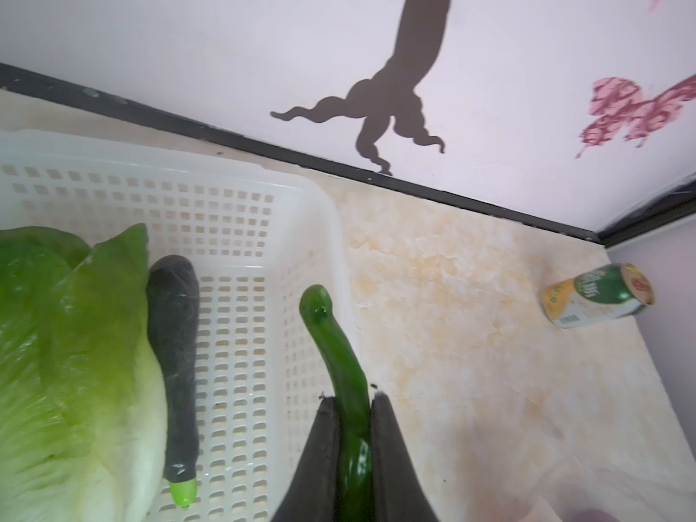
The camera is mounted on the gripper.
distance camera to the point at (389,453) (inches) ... 2.8
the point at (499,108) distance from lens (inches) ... 15.0
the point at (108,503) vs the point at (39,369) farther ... point at (108,503)
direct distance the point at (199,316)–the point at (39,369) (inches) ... 5.1
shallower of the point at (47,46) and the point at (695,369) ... point at (47,46)
